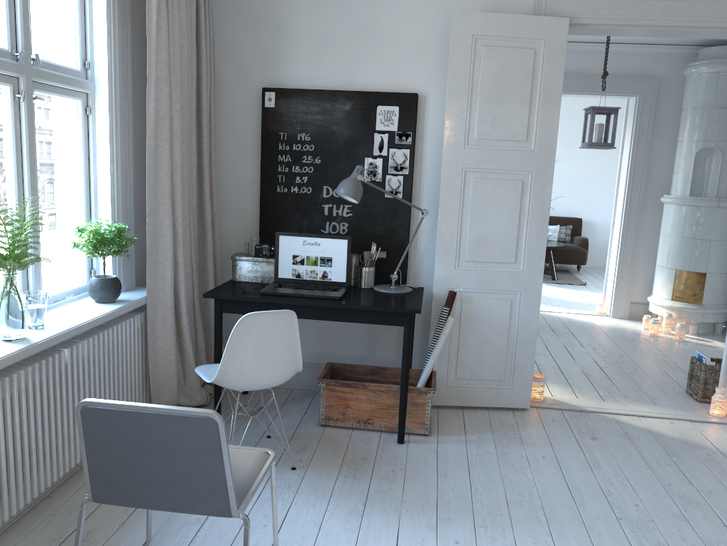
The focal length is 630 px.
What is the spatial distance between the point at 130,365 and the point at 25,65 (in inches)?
58.5

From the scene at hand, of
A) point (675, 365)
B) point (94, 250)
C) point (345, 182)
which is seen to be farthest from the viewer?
point (675, 365)

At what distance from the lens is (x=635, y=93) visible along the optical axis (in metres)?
6.41

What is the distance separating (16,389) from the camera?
2328mm

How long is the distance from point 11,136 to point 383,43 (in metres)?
2.13

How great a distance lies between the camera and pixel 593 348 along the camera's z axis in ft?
18.2

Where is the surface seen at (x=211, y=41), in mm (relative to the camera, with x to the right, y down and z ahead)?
(-904, -1440, 3736)

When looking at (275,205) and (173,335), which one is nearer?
(173,335)

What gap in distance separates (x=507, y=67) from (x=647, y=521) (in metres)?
2.46

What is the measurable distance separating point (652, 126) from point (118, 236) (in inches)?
218

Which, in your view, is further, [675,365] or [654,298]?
[654,298]

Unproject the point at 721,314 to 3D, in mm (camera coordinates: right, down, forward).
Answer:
(3507, 293, 6164)

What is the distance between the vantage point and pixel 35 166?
8.84ft

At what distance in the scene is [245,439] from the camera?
3378mm

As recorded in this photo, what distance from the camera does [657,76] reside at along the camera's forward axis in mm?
6403

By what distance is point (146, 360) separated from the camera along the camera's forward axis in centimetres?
342

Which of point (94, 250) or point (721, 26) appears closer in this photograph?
point (94, 250)

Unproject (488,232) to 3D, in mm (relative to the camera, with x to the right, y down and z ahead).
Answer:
(744, -308, 3757)

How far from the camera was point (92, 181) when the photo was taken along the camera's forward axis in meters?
3.16

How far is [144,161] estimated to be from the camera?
139 inches

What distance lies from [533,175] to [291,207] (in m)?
1.48

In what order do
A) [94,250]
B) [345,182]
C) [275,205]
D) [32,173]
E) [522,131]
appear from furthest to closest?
[275,205], [522,131], [345,182], [94,250], [32,173]

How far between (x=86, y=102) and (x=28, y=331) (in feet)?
4.04
